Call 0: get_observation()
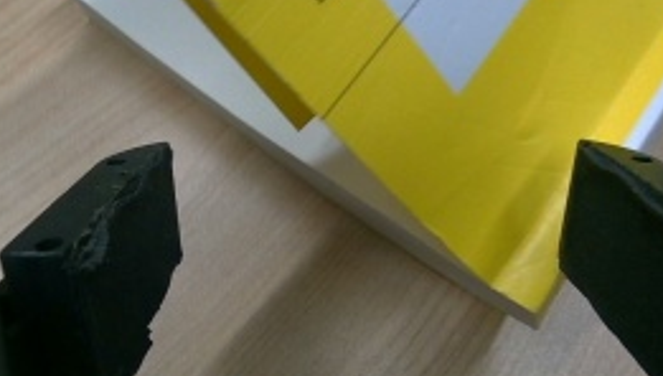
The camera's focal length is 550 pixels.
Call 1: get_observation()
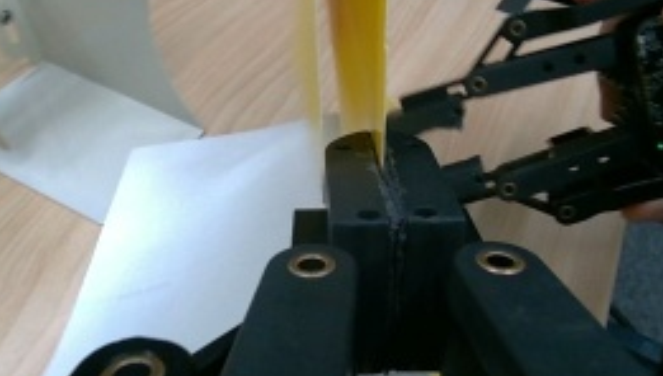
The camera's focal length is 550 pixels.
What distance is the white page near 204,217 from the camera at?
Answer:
Approximately 0.297 m
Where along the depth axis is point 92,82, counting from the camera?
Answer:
Approximately 0.362 m
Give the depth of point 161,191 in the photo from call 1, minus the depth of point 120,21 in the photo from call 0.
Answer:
0.153 m
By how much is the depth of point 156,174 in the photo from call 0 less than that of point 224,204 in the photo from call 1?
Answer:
0.218 m
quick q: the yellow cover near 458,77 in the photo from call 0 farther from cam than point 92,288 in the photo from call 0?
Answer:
Yep
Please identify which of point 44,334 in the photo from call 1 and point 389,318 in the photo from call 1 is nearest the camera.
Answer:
Point 389,318 in the photo from call 1
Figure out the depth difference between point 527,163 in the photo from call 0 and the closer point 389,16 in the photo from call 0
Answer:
Approximately 0.021 m
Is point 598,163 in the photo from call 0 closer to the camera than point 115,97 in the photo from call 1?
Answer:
Yep
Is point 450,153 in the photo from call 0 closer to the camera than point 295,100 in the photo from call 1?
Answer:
Yep
